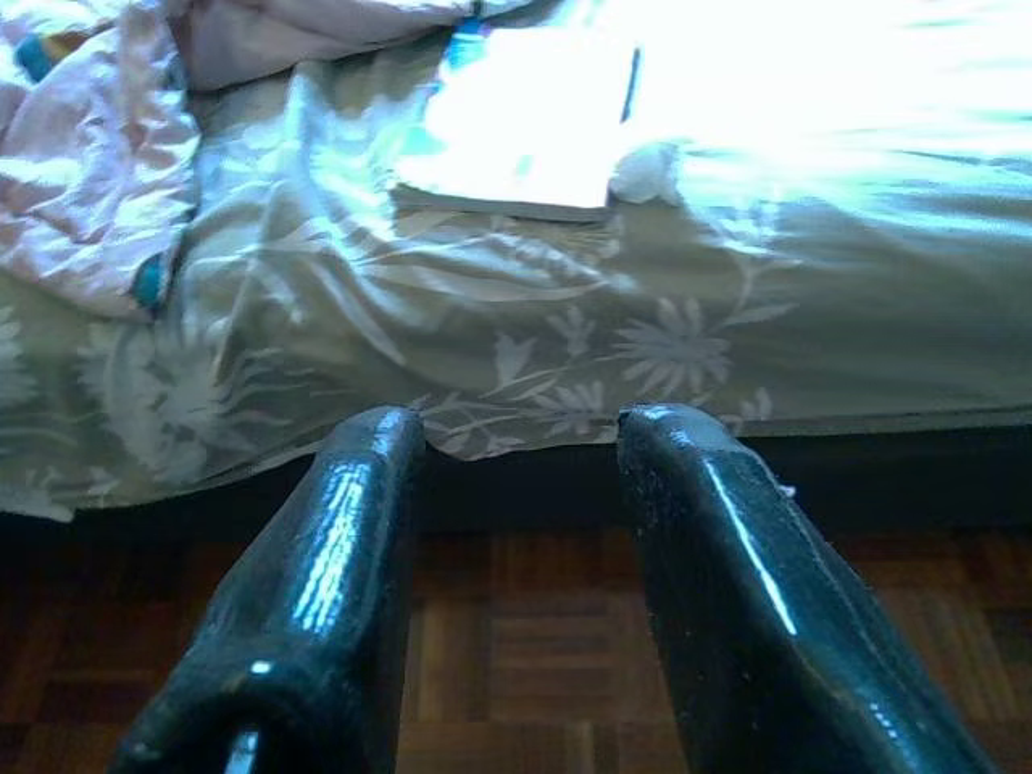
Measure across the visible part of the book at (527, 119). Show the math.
True span ≈ 14.9 cm
Edges: (422, 110), (618, 128)
Span in the image = sqrt((618 - 422)^2 + (128 - 110)^2) = 197 px
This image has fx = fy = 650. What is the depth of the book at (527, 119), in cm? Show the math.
Distance = focal length * true span / span in the image = 650 * 14.9 / 197 = 49.2 cm
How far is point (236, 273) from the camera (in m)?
0.46
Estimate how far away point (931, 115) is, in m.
0.45
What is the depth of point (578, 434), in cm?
54.7
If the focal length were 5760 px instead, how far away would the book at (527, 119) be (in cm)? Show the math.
Distance = focal length * true span / span in the image = 5760 * 14.9 / 197 = 435.7 cm
